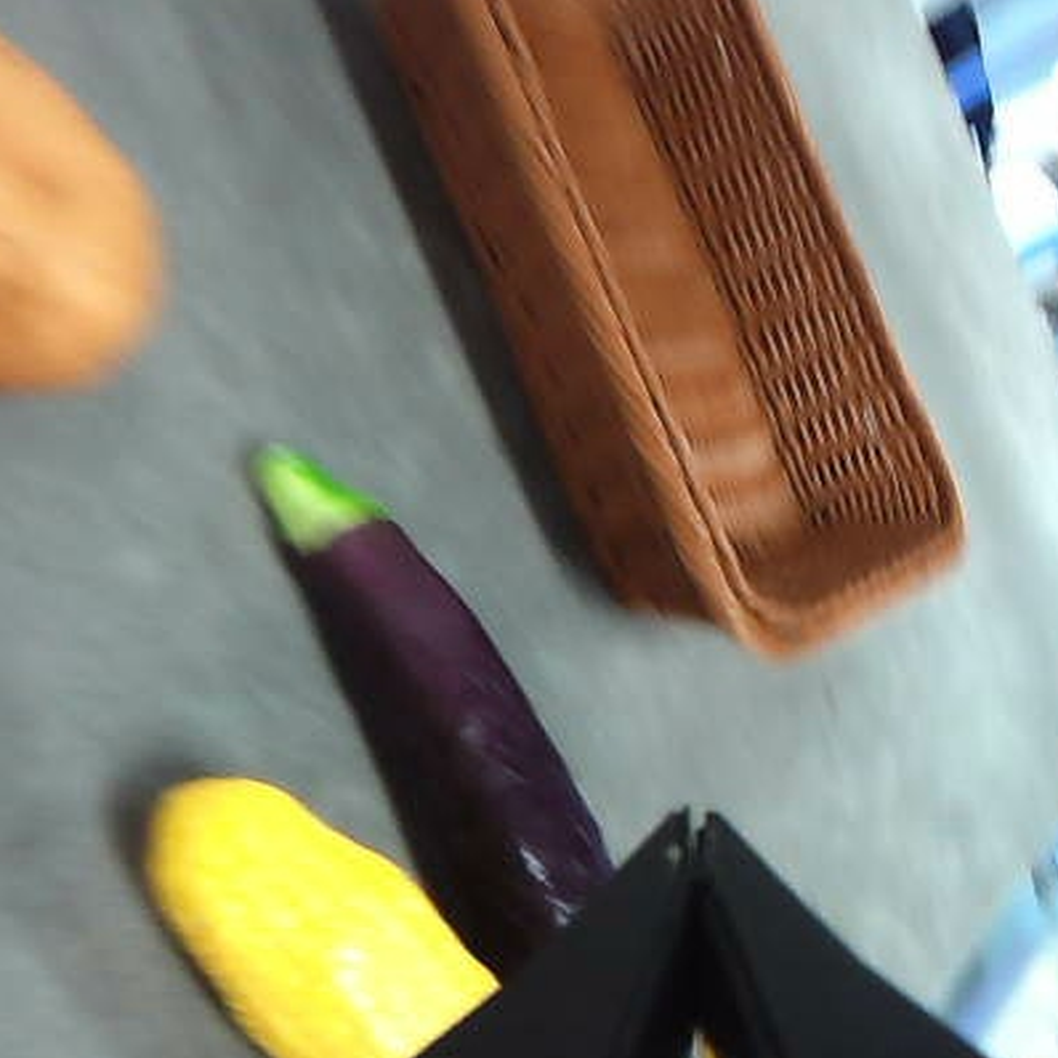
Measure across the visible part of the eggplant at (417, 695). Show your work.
True span ≈ 3.9 cm
Opposite edges: (359, 727), (497, 654)
Apparent span = sqrt((497 - 359)^2 + (727 - 654)^2) = 156 px
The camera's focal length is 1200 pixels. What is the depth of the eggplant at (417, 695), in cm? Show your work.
Distance = focal length * true span / apparent span = 1200 * 3.9 / 156 = 30.0 cm
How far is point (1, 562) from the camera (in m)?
0.25
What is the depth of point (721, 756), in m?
0.41
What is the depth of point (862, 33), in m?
0.78
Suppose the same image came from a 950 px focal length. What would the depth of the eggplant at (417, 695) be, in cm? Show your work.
Distance = focal length * true span / apparent span = 950 * 3.9 / 156 = 23.8 cm
